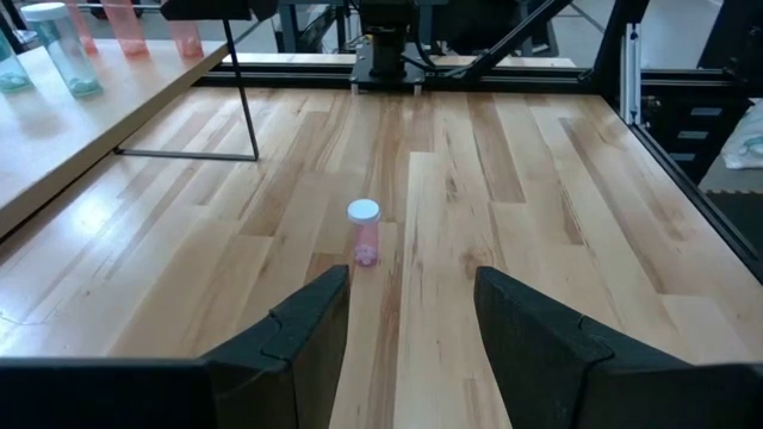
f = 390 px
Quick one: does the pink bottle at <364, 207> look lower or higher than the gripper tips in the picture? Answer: higher
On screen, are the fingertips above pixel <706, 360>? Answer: yes
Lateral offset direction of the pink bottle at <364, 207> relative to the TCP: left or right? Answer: left
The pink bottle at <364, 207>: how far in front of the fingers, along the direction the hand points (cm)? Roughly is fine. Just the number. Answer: 21
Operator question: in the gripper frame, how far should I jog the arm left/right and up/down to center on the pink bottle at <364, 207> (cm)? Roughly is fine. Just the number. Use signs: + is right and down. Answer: (-3, 5)
